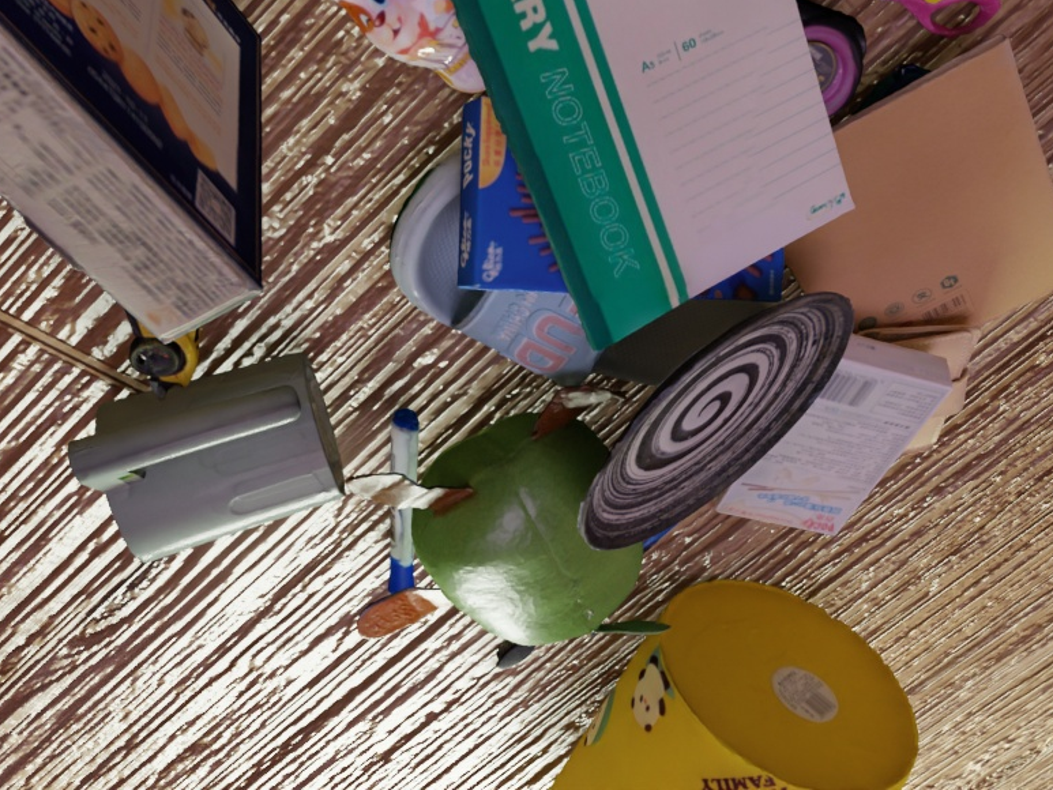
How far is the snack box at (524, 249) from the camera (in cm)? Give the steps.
Opposite edges: (457, 245), (784, 255)
Real size: about 15.1 cm
Size in the image = sqrt((784 - 457)^2 + (255 - 245)^2) = 327 px
Focal length: about 1250 px
Distance from the camera = focal length * real size / size in the image = 1250 * 15.1 / 327 = 57.7 cm
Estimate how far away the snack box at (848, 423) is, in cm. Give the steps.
Opposite edges: (914, 351), (772, 524)
Real size: about 13.4 cm
Size in the image = sqrt((914 - 772)^2 + (524 - 351)^2) = 224 px
Distance from the camera = focal length * real size / size in the image = 1250 * 13.4 / 224 = 74.8 cm
